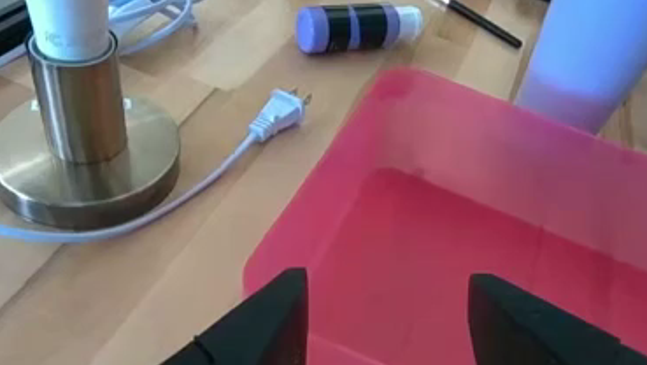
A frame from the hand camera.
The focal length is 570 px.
[request] Camera-to-surface at 100,276 range? No need to be exact. Tell me briefly.
[reply] 27 centimetres.
[request] Camera-to-surface at 65,306 range? No need to be exact. Tell me briefly.
[reply] 26 centimetres.
[request] Camera-to-surface at 116,248 range? No need to be exact. Tell me briefly.
[reply] 29 centimetres.
[request] Camera-to-surface at 92,290 range? No need to be exact. Tell me briefly.
[reply] 27 centimetres.
[request] Camera-to-surface at 195,314 range? No need to be exact. Tell me briefly.
[reply] 27 centimetres.
